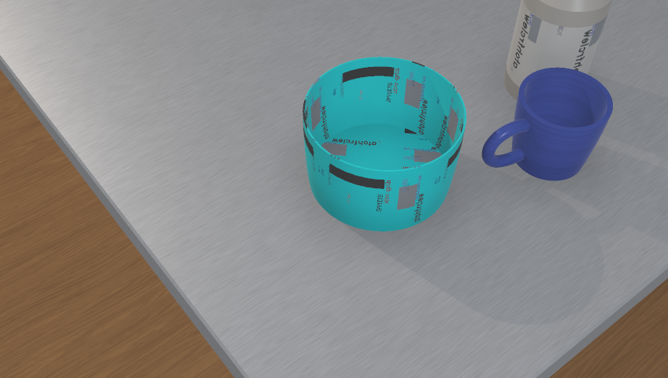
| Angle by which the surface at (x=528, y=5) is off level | 89° |
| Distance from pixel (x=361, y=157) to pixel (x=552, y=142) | 14.9 cm |
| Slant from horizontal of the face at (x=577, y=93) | 86° |
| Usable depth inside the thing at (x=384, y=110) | 6.9 cm |
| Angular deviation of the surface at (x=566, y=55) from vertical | 0° |
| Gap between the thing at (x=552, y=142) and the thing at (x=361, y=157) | 1.7 cm |
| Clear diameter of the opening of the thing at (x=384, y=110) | 11.6 cm |
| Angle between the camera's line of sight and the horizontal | 50° |
